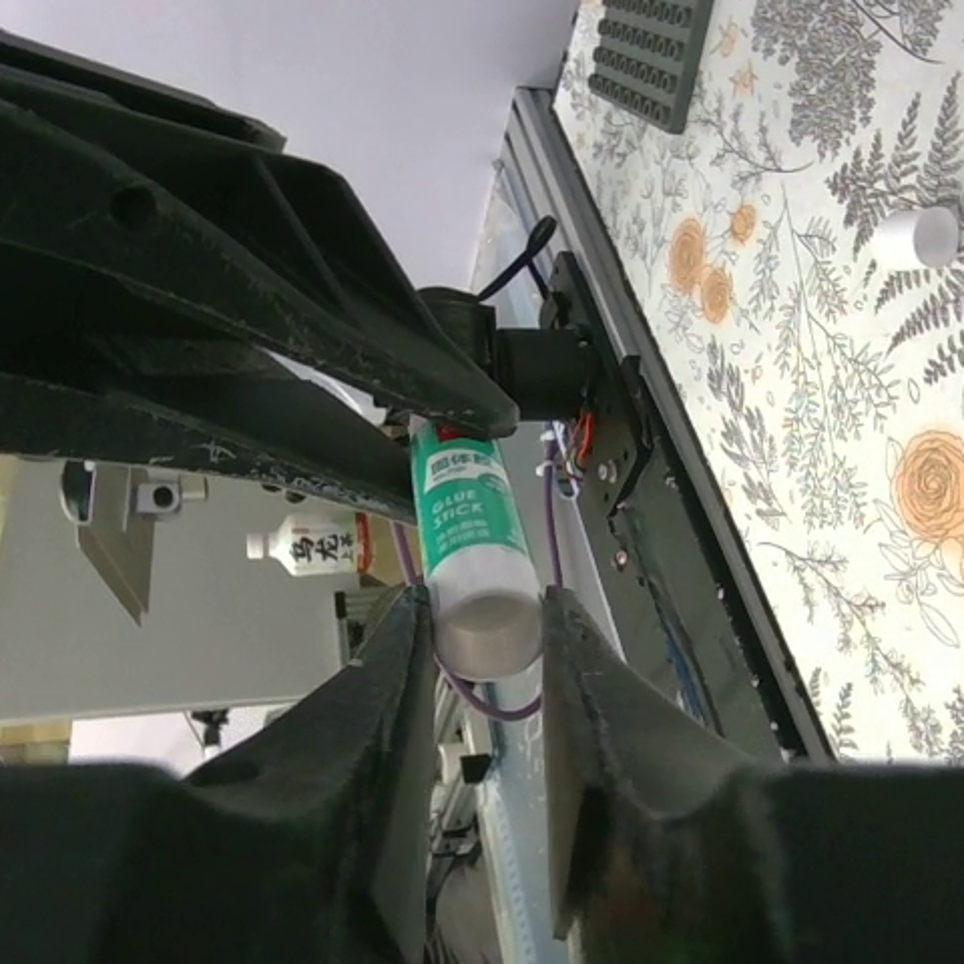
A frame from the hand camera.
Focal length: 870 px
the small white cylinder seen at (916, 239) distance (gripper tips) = 22.1 centimetres
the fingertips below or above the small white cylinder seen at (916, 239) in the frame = below
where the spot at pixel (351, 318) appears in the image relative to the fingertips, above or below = above
